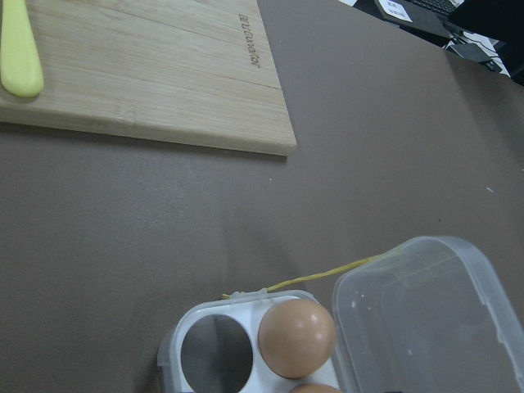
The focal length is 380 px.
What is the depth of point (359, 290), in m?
0.234
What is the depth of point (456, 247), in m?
0.166
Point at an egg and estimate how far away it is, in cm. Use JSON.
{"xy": [297, 333], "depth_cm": 20.2}
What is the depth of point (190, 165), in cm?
28.5
